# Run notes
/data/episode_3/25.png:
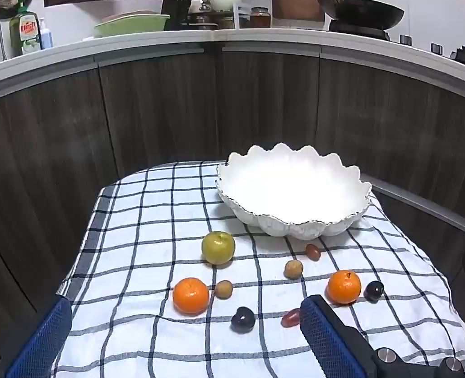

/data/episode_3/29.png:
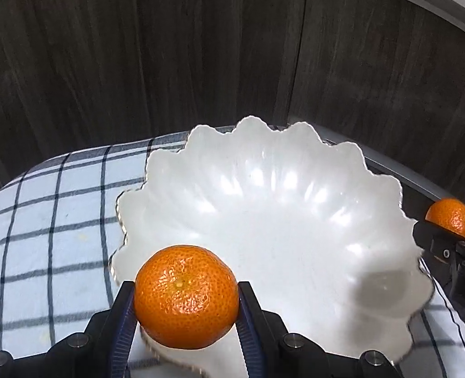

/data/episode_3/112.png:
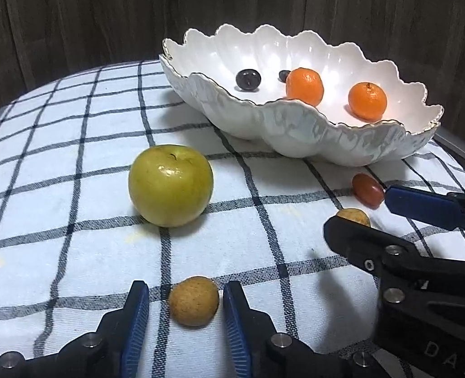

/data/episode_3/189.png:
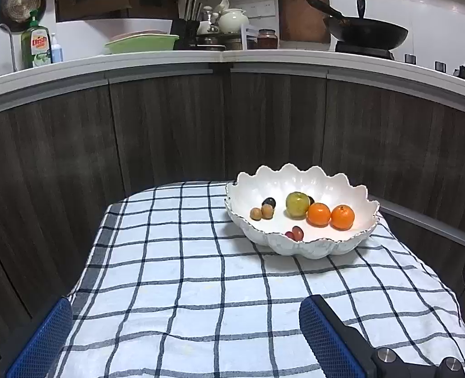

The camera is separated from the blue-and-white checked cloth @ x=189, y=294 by 13.8 in.
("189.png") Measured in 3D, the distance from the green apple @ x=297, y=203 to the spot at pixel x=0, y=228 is 25.5 in.
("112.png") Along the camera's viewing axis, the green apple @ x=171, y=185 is 5.3 in out.
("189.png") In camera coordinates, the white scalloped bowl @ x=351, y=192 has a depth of 21.0 in.
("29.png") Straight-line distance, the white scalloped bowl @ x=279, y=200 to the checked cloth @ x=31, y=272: 11.1 in.
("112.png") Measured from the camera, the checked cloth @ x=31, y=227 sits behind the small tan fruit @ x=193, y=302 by 1.4 in.
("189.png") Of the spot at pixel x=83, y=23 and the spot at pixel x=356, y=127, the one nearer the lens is the spot at pixel x=356, y=127.
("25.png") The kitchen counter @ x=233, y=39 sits 31.8 in from the camera.
